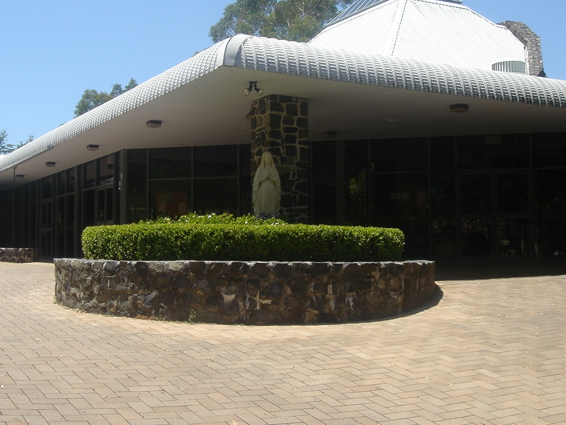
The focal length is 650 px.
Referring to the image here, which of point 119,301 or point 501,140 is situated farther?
point 501,140

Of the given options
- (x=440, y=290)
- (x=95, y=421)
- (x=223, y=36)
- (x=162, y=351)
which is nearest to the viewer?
(x=95, y=421)

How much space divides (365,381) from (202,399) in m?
1.54

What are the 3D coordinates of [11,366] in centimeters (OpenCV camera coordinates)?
(-247, 140, 584)

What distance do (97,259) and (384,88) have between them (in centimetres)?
565

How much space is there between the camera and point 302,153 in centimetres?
1181

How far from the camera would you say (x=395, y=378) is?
19.8 ft

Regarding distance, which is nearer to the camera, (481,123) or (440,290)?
(440,290)

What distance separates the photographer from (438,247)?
16.4 m

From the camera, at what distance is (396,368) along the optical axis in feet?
20.7

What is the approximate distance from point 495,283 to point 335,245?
3993mm

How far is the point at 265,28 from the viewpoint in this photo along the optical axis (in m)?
45.2

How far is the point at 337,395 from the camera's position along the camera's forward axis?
18.3 ft

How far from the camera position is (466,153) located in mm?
16420

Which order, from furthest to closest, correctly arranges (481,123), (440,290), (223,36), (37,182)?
(223,36)
(37,182)
(481,123)
(440,290)

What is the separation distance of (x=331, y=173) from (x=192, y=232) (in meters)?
9.18

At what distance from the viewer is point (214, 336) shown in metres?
7.33

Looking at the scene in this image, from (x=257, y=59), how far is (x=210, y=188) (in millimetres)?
8560

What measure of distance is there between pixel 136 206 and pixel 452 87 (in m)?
10.0

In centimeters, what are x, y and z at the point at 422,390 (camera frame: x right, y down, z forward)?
(121, 154, 575)

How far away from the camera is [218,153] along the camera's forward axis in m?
17.8

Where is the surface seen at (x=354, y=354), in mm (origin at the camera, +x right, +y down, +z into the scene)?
(730, 1448, 6747)

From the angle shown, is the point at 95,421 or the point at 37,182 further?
the point at 37,182
